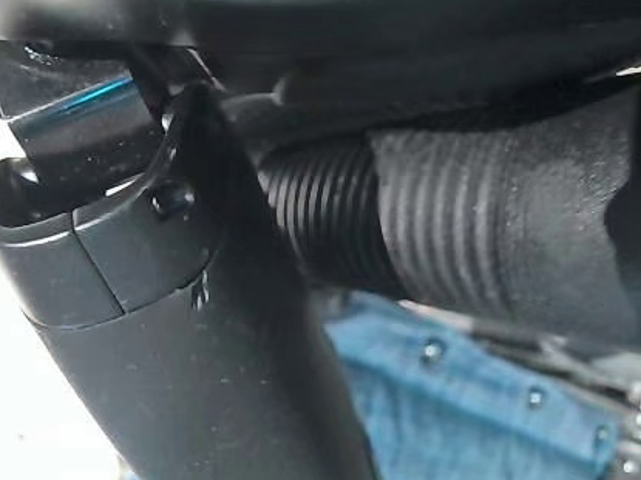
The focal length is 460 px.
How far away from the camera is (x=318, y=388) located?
7.1cm

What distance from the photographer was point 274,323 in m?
0.07

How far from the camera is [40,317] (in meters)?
0.06

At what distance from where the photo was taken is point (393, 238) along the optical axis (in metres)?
0.07

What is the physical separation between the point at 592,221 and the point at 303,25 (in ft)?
0.12

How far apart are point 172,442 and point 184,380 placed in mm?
11

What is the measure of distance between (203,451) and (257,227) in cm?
3.4

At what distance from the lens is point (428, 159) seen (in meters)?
0.07

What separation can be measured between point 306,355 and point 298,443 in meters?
0.01

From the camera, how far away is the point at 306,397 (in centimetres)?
6.9

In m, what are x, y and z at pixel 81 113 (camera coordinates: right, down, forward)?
(-0.027, -0.014, 0.054)

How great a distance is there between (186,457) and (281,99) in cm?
5.5

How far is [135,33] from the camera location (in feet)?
0.17

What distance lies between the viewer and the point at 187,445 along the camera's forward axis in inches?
2.58

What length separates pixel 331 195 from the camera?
0.241 feet

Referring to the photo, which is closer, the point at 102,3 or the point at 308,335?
the point at 102,3

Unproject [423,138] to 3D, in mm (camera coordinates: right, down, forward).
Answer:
(14, -14, 69)

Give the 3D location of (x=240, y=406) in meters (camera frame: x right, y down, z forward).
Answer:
(-0.012, 0.024, 0.065)

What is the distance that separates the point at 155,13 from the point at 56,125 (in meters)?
0.02
